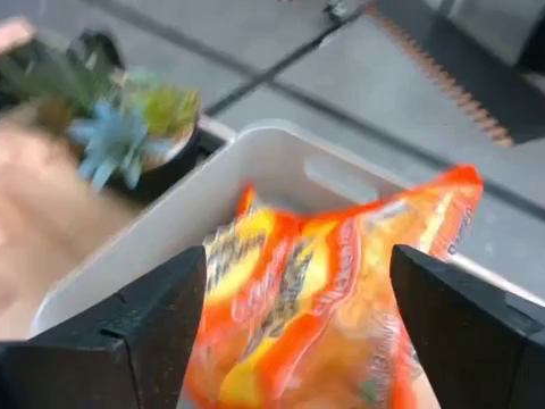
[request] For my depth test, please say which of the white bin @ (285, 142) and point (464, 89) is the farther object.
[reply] I think point (464, 89).
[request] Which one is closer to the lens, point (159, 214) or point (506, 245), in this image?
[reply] Point (159, 214) is nearer.
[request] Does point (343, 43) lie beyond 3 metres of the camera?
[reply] Nope
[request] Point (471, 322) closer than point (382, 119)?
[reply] Yep
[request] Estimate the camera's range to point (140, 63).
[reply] 1.88 metres.
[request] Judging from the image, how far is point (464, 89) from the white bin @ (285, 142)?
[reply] About 1.90 metres, straight-line.
